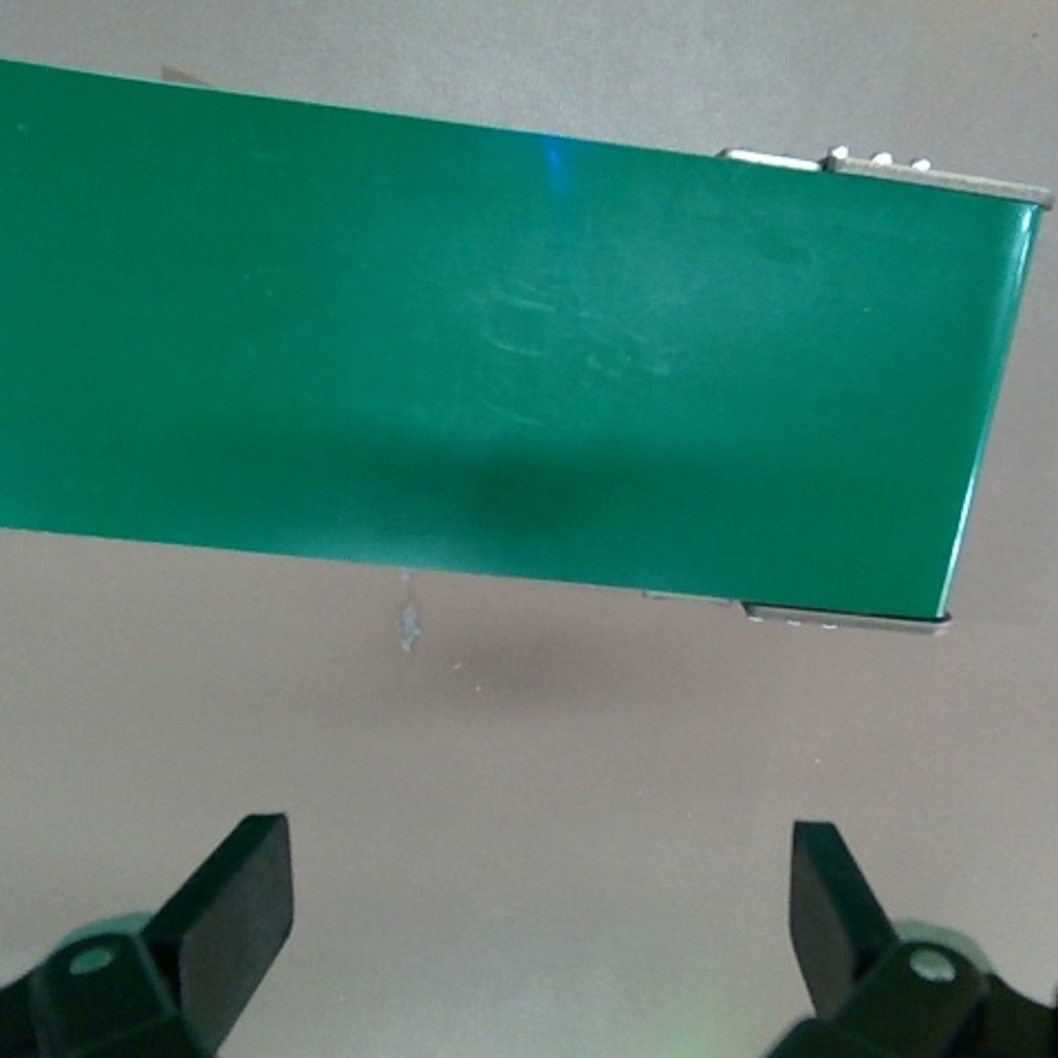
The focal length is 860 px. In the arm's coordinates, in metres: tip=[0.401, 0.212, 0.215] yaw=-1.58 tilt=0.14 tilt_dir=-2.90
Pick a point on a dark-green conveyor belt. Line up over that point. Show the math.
Dark-green conveyor belt: pixel (448, 331)
Where the gripper would land: (556, 540)
Error right in the picture ≈ -0.033 m
Error up in the picture ≈ 0.093 m
Picture right, in the arm's axes = (cos(yaw), sin(yaw)) = (cos(-1.58), sin(-1.58)) = (-0.009, -1.000)
Picture up, in the arm's axes = (-sin(yaw), cos(yaw)) = (1.000, -0.009)
Move = error right × picture right + error up × picture up = -0.033 × (-0.009, -1.000) + 0.093 × (1.000, -0.009) = (0.093, 0.032) m
Target = tip + move = (0.401, 0.212) + (0.093, 0.032) = (0.494, 0.244) m
Length of the move = √(0.093² + 0.032²) = 0.098 m
Lined up before the move (within 0.02 m)? 0.098 ≥ 0.02, so no
